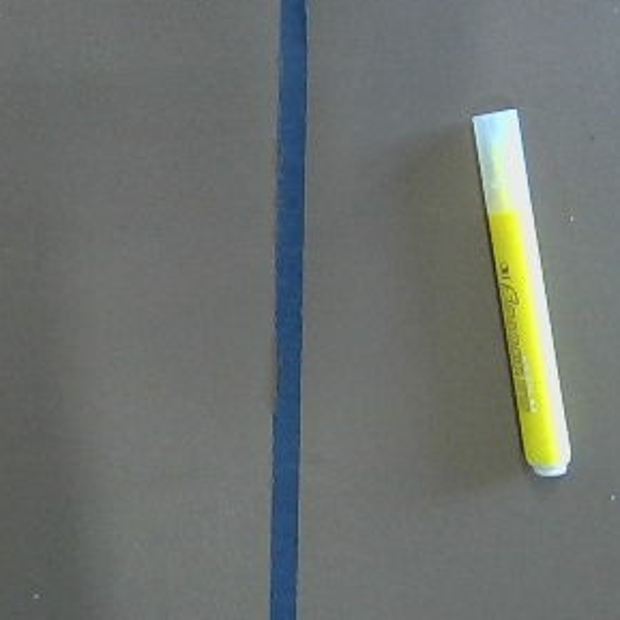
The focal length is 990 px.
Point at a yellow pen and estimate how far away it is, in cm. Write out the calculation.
Position in the image: (524, 292)
Endpoints: (493, 112), (550, 476)
Span in the image = √((550 − 493)² + (476 − 112)²) = 368 px
Physical span ≈ 13.4 cm
Depth = focal length × physical span / span in the image = 990 × 13.4 / 368 = 36.0 cm
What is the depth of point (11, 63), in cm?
36.3
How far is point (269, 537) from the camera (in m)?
0.372
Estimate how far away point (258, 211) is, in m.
0.365
